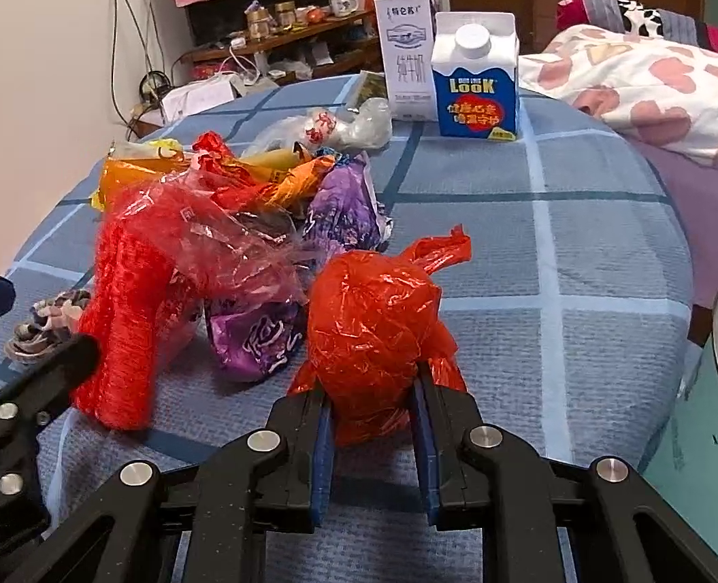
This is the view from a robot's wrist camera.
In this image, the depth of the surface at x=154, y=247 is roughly 6.4 in.
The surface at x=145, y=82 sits 53.6 in from the camera.
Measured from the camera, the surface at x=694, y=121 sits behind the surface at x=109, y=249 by 13.7 in.
